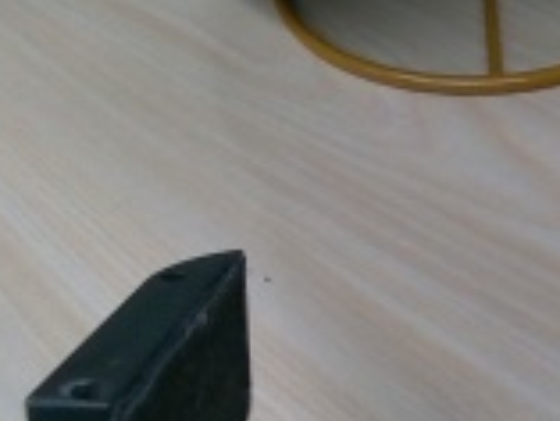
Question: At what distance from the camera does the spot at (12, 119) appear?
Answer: around 10.8 in

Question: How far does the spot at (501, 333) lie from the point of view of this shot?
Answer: around 6.9 in

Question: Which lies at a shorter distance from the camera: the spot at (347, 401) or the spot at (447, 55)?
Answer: the spot at (347, 401)

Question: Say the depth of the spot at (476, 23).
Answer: around 9.9 in

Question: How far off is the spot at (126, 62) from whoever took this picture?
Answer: around 11.1 in

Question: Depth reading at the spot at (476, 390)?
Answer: around 6.6 in

